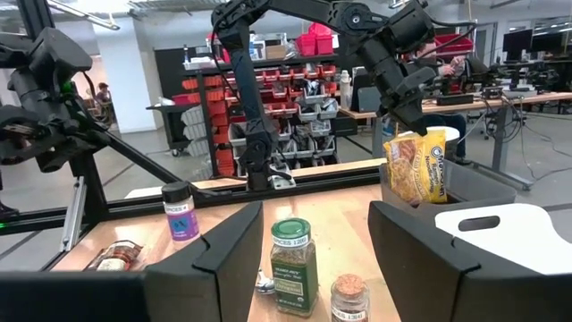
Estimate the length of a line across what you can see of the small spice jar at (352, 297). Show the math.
Physical size ≈ 3.8 cm
Endpoints: (331, 297), (368, 297)
Size in the image = 368 − 331 = 37 px
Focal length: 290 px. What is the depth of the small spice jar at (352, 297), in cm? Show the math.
Distance = focal length × physical size / size in the image = 290 × 3.8 / 37 = 29.8 cm
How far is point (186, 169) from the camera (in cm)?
328.0
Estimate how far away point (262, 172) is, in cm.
66.6
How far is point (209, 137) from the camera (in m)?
2.633
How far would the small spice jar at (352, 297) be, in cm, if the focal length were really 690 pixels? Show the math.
Distance = focal length × physical size / size in the image = 690 × 3.8 / 37 = 70.9 cm
